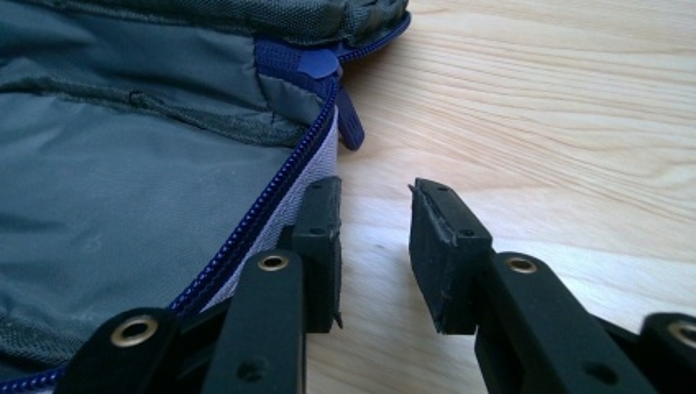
Find the depth of the pouch near (123, 164). Don't use digits.
=> thirteen centimetres
Find the depth of point (616, 120). Don't use digits.
=> fourteen centimetres
Find the depth of point (606, 317). Don't use digits.
=> ten centimetres
Find the depth of point (371, 38). Don't use digits.
=> fourteen centimetres
Find the depth of point (261, 122). Don't use digits.
=> fourteen centimetres
